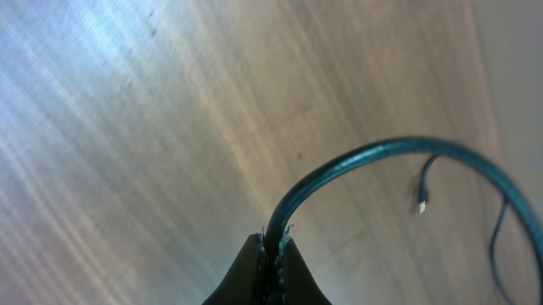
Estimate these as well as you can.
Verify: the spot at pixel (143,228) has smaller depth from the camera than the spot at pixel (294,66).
yep

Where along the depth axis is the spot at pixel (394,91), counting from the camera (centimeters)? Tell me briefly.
Around 32.7 cm.

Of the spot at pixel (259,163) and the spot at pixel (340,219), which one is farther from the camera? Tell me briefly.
The spot at pixel (340,219).

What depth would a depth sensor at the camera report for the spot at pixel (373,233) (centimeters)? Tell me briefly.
Estimated at 33.7 cm.

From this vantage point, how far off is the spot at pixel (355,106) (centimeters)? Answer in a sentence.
I'd say 30.6 cm.

